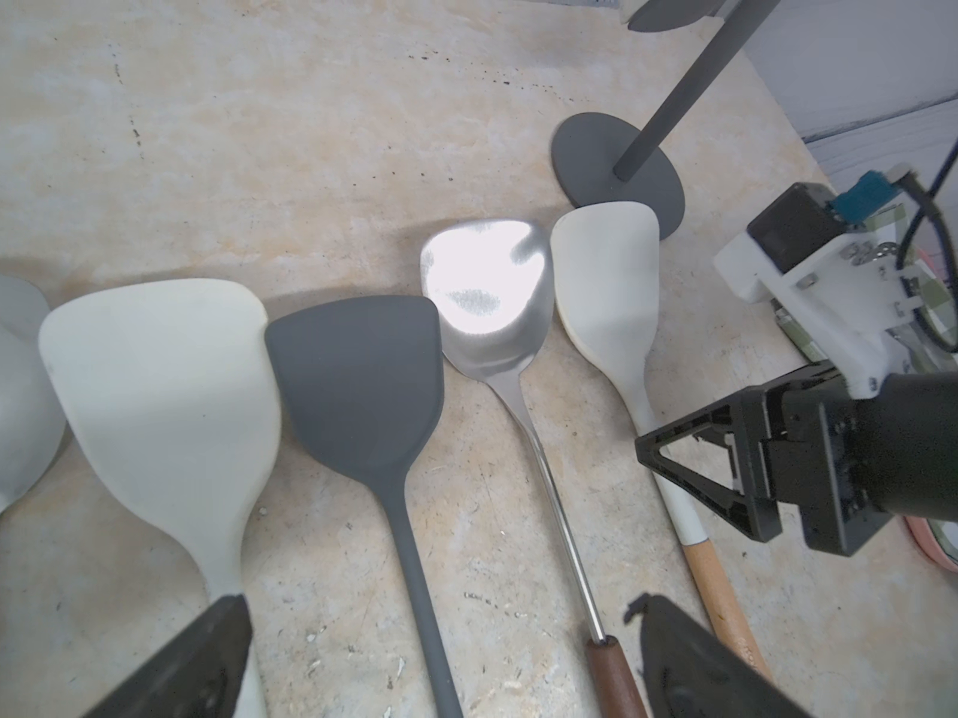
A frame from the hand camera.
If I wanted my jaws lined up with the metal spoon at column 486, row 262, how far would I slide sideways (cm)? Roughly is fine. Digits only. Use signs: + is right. 4
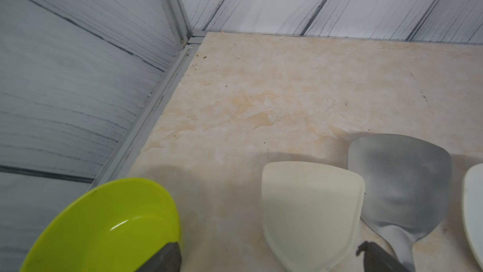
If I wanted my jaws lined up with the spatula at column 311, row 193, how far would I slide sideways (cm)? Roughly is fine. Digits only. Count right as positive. 4
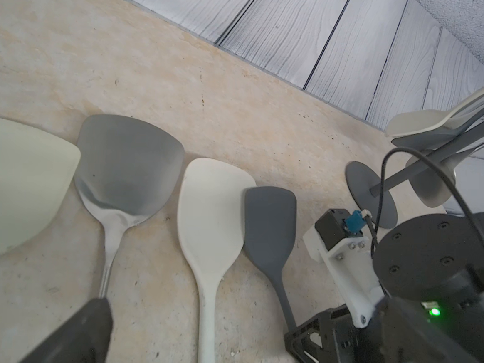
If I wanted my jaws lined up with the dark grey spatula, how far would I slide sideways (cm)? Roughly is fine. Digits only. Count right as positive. 4
